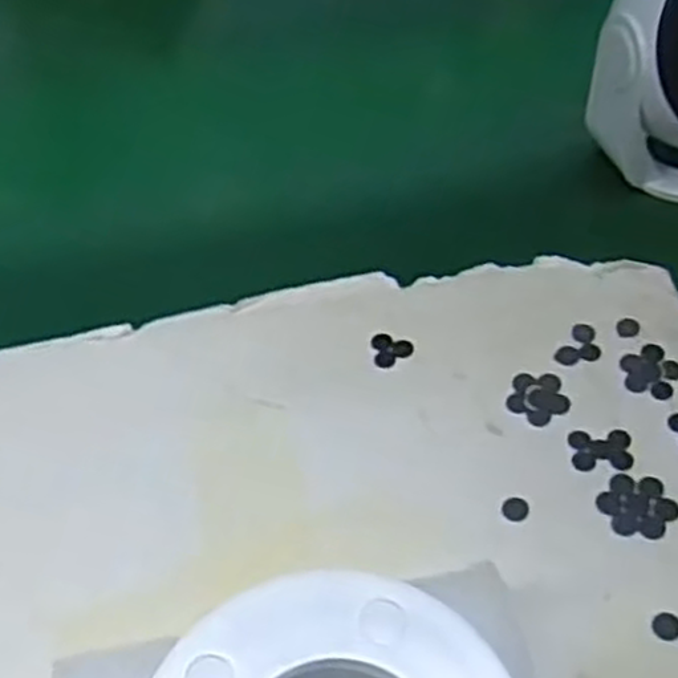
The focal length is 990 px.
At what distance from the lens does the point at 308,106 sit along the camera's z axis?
61.16 inches

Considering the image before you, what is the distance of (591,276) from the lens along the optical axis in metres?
0.46

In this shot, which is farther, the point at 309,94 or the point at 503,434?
the point at 309,94

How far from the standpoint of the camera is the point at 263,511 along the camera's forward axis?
0.39m

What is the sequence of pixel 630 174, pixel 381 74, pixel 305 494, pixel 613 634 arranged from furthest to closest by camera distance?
pixel 381 74 → pixel 630 174 → pixel 305 494 → pixel 613 634

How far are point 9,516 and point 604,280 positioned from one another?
0.915 ft

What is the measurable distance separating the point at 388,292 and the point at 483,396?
2.76 inches

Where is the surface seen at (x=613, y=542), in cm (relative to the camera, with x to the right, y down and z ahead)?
(10.4, 7.7, 37.2)

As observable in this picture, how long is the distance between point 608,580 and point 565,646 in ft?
0.11

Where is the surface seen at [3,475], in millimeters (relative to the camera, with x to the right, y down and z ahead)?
(-135, 55, 402)

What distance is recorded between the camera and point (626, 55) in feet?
1.53

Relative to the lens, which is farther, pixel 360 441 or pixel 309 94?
pixel 309 94

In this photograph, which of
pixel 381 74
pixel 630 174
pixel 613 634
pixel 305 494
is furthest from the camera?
pixel 381 74

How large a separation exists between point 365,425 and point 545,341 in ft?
0.30

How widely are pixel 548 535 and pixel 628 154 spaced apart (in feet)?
0.74

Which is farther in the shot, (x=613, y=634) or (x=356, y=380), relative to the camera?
(x=356, y=380)

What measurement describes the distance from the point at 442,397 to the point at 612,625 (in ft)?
0.39

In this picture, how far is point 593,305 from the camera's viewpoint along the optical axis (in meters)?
0.45

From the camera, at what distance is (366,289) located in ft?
1.50

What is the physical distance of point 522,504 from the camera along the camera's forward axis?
383 mm

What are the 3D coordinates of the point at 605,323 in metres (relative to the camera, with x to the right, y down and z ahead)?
(0.121, -0.007, 0.443)

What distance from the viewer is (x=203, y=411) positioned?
0.42 m

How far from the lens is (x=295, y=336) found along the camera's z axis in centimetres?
44.4
